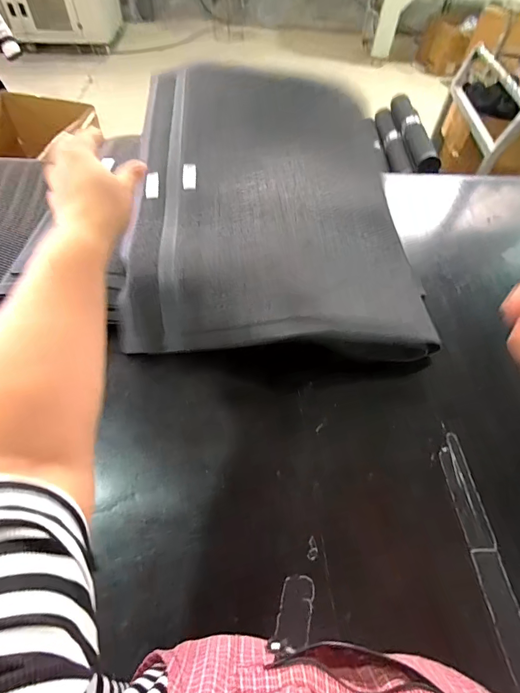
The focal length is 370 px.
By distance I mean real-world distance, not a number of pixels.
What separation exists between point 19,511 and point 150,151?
83.6 cm

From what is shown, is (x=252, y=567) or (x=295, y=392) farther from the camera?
(x=295, y=392)

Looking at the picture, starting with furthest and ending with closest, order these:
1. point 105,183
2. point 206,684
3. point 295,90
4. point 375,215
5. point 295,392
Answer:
1. point 295,90
2. point 375,215
3. point 295,392
4. point 105,183
5. point 206,684

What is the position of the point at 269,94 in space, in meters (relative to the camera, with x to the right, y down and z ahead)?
(0.025, -0.703, 1.026)

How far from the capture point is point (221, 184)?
81.3cm

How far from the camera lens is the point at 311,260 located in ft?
2.31

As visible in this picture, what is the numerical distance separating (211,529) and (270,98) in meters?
1.09

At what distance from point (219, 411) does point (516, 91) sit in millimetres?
2308

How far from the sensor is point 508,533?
535 millimetres

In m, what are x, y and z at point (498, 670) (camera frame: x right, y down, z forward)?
(0.287, 0.390, 0.444)

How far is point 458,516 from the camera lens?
0.56 metres

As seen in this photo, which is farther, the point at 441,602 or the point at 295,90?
the point at 295,90

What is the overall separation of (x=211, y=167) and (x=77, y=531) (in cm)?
79.6

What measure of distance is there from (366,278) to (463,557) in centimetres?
48.9

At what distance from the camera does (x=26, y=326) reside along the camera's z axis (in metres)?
0.27

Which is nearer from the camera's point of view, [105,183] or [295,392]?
[105,183]

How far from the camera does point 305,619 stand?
0.47 m

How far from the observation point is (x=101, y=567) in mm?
484

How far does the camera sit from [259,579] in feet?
1.62

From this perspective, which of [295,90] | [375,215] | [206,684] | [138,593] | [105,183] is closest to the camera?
[206,684]

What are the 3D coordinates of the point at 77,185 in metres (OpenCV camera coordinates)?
(-0.168, -0.149, 0.340)

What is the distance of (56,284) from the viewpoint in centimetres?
28.6

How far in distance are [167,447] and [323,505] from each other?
0.26 m
